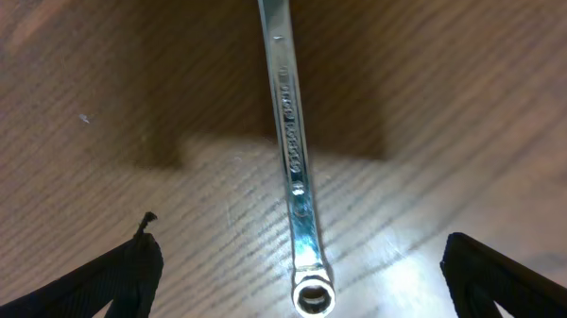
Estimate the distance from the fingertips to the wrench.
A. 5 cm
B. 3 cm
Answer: A.
